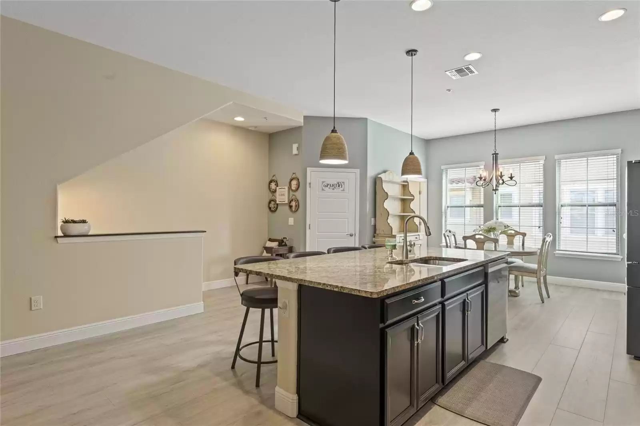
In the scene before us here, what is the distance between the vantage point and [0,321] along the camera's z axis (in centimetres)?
317

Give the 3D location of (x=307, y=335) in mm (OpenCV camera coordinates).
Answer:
(-75, 752, 2191)

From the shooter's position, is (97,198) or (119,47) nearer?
(119,47)

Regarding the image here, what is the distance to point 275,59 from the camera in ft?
13.0

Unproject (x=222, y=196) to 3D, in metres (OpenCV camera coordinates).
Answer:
(-1.70, -0.29, 6.20)

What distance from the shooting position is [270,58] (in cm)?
392

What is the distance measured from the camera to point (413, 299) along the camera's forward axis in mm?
2111

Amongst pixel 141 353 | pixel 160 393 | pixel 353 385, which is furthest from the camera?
pixel 141 353

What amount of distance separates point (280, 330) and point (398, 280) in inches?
33.5

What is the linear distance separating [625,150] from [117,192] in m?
7.88

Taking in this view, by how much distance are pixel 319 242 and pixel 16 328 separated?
13.6ft

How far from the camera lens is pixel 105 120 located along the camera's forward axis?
3.86m

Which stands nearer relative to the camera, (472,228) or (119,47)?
(119,47)

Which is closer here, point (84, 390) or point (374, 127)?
point (84, 390)

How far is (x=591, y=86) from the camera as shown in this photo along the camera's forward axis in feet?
15.5

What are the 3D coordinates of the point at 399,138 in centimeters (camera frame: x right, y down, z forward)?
(162, -151, 725)

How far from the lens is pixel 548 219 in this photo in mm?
6570

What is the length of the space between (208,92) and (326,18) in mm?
2207

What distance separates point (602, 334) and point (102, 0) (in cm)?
570

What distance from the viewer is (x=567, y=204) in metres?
6.37

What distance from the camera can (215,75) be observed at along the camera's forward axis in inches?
175

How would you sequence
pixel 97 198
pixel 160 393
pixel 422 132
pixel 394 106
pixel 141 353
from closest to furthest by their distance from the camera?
pixel 160 393, pixel 141 353, pixel 97 198, pixel 394 106, pixel 422 132

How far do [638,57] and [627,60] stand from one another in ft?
0.32
